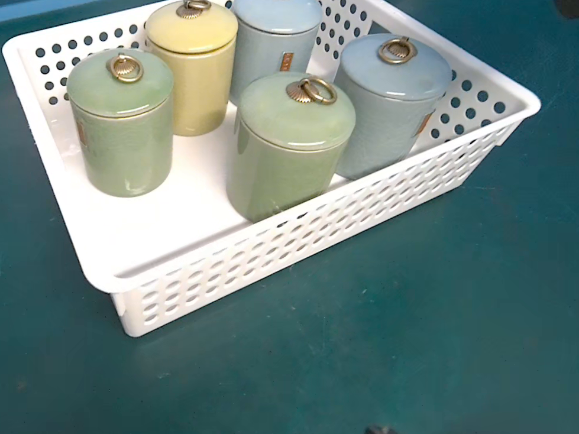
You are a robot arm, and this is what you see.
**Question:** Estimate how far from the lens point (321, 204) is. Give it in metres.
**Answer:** 0.253 m

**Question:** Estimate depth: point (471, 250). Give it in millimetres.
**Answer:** 354 mm

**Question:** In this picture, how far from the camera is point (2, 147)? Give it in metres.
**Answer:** 0.302 m

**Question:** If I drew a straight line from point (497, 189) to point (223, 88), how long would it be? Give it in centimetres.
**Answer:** 24.3 cm

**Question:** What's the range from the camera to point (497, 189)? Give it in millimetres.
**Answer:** 398 mm

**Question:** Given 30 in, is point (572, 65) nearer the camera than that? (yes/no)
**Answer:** yes

